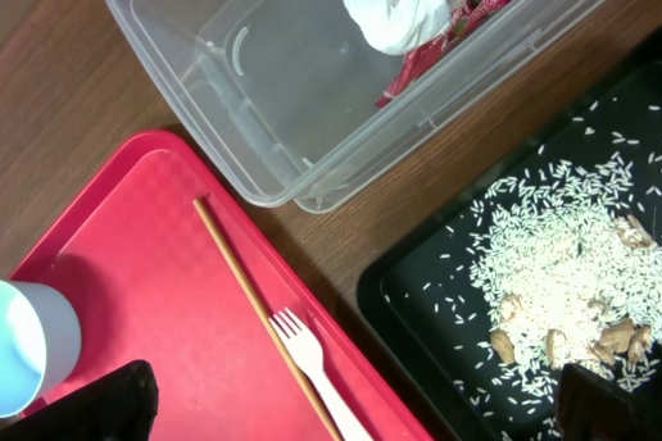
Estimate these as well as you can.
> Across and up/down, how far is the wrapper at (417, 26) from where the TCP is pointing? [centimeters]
Right 4.0 centimeters / up 8.0 centimeters
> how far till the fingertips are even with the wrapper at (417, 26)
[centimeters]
24.0 centimeters
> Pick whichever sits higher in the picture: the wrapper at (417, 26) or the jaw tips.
The wrapper at (417, 26)
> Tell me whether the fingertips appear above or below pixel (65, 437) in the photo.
Above
